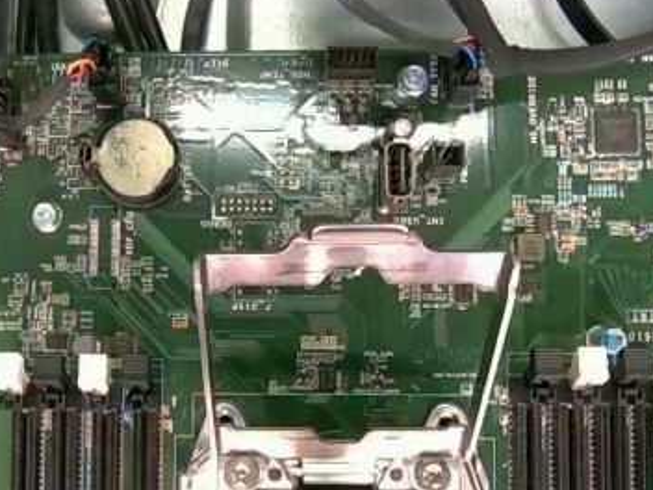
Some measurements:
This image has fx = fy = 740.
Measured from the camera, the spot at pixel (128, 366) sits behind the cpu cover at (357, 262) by 0.025 m.
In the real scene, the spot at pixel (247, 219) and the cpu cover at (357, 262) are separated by 0.057 m, point to point.
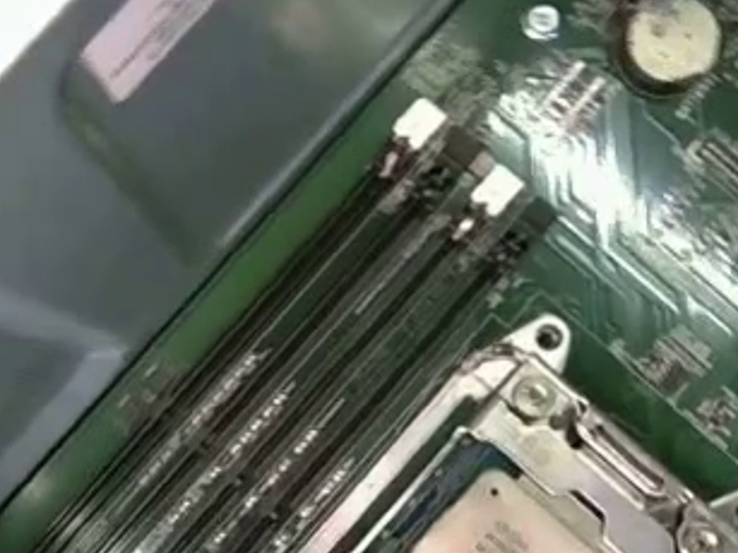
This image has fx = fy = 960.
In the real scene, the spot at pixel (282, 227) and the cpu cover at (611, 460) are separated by 0.085 m, point to point.
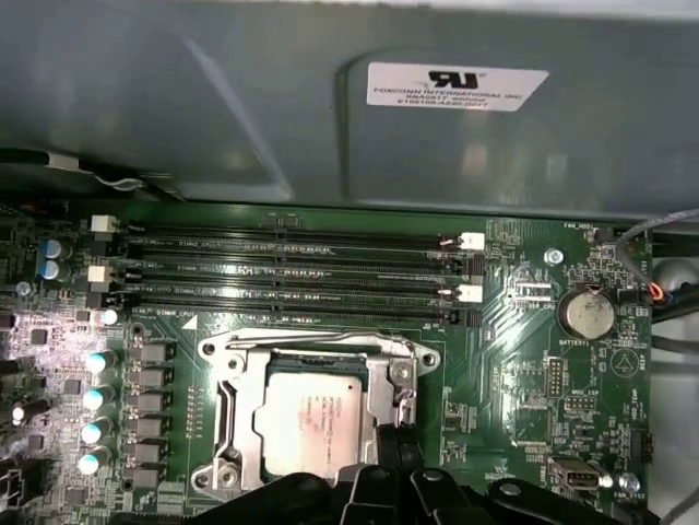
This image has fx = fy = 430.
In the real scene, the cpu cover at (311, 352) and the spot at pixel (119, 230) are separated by 0.093 m, point to point.
